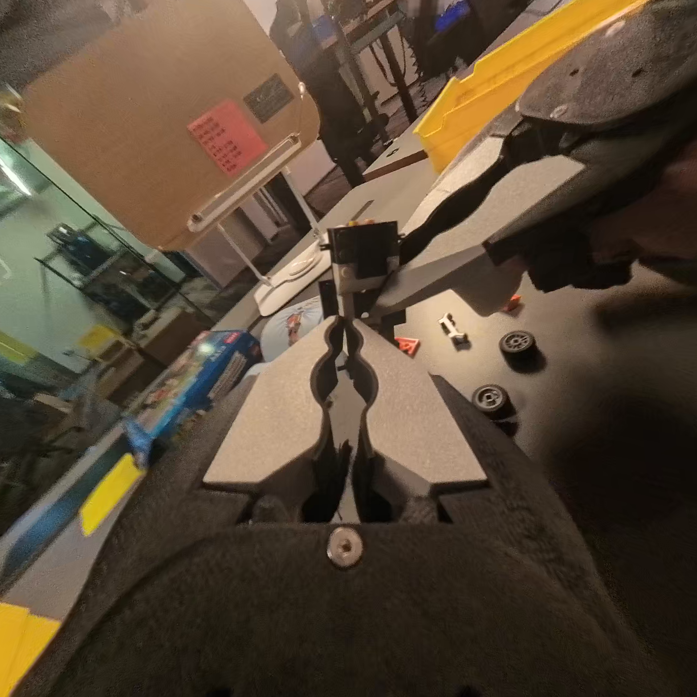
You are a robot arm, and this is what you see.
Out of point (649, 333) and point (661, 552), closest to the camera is point (661, 552).
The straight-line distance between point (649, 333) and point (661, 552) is 111mm.
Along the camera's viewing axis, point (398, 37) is 3008mm out.
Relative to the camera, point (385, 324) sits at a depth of 167mm.
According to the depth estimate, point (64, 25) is 2648mm from the camera.
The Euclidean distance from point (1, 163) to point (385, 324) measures 6023mm.
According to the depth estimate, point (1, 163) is 3647mm from the camera.
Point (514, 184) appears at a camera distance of 123mm.
